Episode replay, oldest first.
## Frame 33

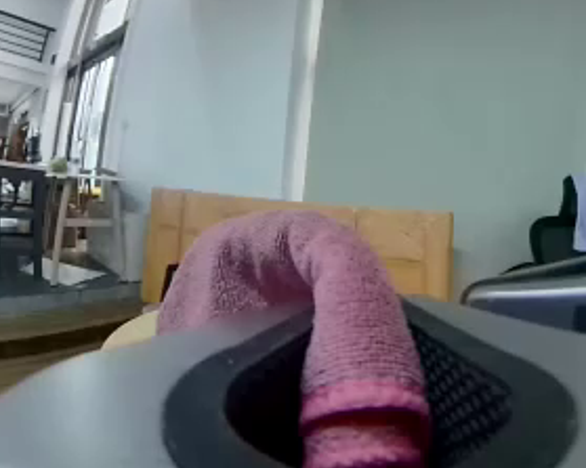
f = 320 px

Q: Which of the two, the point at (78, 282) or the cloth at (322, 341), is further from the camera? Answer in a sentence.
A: The point at (78, 282) lies farther out.
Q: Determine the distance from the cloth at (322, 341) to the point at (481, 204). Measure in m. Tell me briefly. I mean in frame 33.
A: 1.42 m or so.
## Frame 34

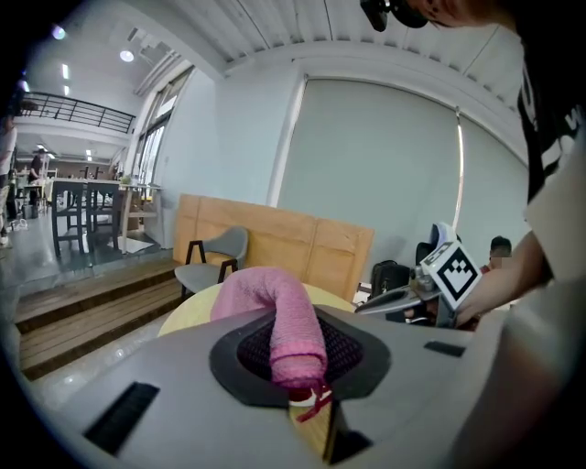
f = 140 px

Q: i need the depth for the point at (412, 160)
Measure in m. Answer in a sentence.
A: That's 0.92 m.
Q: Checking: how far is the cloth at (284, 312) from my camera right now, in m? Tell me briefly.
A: 0.08 m, roughly.
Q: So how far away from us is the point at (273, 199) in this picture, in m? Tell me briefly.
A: 1.23 m.
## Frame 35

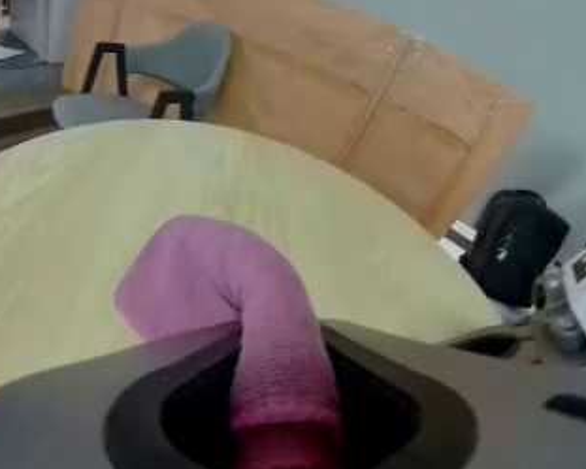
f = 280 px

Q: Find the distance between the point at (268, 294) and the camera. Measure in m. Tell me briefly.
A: Depth: 0.10 m.
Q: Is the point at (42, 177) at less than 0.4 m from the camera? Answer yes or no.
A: Yes.
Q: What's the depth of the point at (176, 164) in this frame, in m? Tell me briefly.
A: Looks like 0.29 m.
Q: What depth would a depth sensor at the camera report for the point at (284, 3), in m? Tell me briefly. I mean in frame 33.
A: 1.58 m from the camera.
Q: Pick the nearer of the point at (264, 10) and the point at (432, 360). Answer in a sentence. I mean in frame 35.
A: It's the point at (432, 360).
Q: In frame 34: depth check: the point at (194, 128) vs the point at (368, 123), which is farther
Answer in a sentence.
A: The point at (194, 128), it's more distant.
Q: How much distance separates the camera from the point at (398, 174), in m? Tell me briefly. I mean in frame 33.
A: Roughly 1.45 m from the viewpoint.
